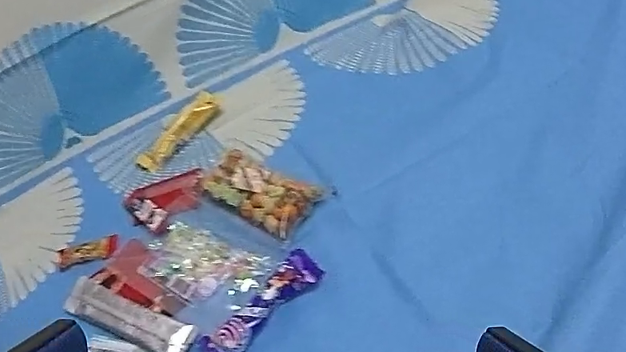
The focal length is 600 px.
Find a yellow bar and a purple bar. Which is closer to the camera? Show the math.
Yellow bar: at (181, 130), depth ≈ 69.1 cm
Purple bar: at (263, 312), depth ≈ 49.4 cm
Depths: 49.4 < 69.1
Closer: purple bar
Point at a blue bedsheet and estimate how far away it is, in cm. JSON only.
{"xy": [569, 148], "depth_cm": 51.6}
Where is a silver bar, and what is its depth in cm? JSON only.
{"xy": [129, 320], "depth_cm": 52.9}
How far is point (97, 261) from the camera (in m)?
0.606
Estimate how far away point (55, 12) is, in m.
0.655
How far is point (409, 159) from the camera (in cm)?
56.9
